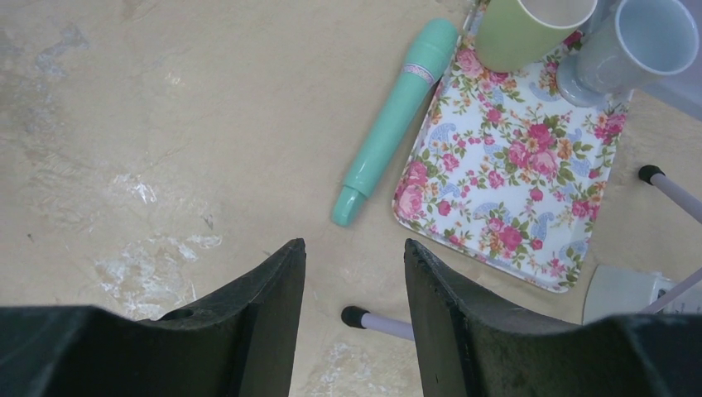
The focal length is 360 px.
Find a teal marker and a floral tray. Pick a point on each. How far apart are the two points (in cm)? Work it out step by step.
Teal marker: pixel (427, 58), depth ≈ 35.6 cm
Floral tray: pixel (501, 188), depth ≈ 38.8 cm
Offset in the image plane ≈ 15.4 cm
Depth offset = 38.8 - 35.6 = 3.2 cm
Distance = sqrt(offset in the image plane^2 + depth offset^2) = sqrt(15.4^2 + 3.2^2) = 15.7 cm
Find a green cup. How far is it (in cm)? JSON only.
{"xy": [525, 25], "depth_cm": 31.4}
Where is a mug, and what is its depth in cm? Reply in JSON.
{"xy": [644, 50], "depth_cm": 36.2}
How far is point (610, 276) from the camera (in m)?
0.374
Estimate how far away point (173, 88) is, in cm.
36.2
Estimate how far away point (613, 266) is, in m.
0.383
